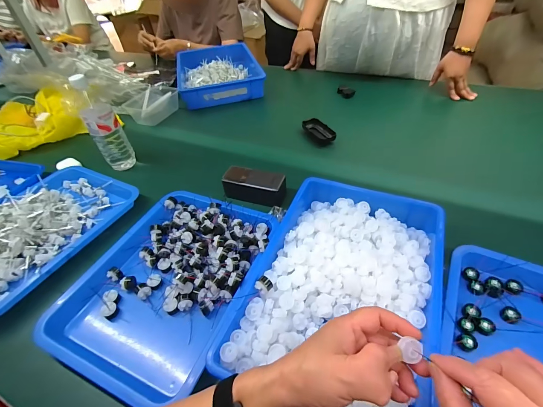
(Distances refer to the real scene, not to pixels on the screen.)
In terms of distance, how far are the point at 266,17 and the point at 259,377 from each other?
1660 millimetres

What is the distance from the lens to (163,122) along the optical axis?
3.162 feet

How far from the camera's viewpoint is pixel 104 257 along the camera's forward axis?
488 mm

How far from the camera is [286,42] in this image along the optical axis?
1423mm

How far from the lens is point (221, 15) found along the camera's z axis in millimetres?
1330

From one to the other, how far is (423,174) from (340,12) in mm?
594

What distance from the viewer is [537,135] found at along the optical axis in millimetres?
712

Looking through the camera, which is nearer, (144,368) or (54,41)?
(144,368)

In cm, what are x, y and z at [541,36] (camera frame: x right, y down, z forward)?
(138.5, -85.7, 139.9)

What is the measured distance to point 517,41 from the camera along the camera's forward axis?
1632 millimetres

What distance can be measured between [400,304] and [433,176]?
609 mm

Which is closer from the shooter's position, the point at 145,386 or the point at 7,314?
the point at 145,386

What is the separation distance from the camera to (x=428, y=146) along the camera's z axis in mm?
851

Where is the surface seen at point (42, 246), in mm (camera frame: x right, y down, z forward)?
(-433, 81, 533)

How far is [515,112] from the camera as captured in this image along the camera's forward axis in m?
0.776

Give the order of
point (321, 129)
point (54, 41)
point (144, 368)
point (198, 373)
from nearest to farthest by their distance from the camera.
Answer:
1. point (198, 373)
2. point (144, 368)
3. point (321, 129)
4. point (54, 41)

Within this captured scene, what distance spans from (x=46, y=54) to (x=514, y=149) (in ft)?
5.684

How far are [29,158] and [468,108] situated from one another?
4.247ft

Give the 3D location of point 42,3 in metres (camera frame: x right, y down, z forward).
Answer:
(-1.502, -1.315, 1.841)

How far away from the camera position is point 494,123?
78.7cm

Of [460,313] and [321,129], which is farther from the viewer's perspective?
[321,129]

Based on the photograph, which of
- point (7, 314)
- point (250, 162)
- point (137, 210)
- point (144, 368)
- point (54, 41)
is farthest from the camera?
point (54, 41)

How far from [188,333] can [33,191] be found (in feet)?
1.678
